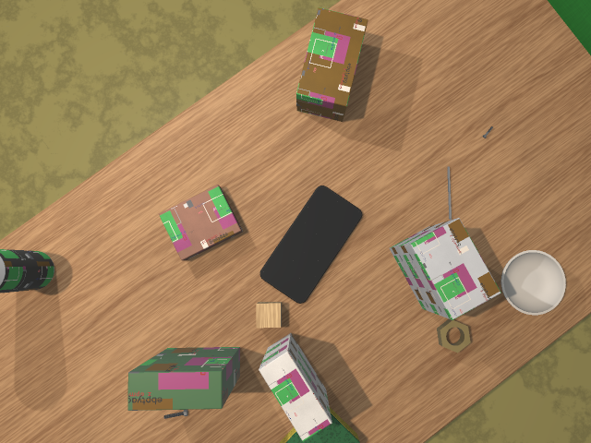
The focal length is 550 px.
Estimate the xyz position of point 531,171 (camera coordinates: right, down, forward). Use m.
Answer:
(0.336, -0.071, 0.775)

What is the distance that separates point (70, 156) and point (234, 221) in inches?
39.53

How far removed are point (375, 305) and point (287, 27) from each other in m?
1.074

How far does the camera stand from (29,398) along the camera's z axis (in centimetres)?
76.0

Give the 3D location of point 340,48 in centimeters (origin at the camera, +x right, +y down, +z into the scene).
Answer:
(5.8, -22.3, 71.1)

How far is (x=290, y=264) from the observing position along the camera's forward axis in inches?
29.98

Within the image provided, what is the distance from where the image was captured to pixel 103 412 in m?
0.758

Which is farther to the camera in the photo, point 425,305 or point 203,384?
point 425,305

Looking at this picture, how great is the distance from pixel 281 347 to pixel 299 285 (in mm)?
113

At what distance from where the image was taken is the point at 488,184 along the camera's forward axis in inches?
30.50

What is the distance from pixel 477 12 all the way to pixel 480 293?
0.431m

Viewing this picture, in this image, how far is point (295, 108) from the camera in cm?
78.6

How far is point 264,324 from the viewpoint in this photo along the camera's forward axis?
732 mm

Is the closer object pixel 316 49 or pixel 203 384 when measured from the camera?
pixel 203 384

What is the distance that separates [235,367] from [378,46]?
48.7cm

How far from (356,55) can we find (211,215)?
284mm

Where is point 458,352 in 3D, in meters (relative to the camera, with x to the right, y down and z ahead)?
(0.219, 0.176, 0.737)

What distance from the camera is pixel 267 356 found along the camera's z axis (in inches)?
26.17

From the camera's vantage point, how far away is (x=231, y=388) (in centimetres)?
66.6

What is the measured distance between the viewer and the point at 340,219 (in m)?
0.765
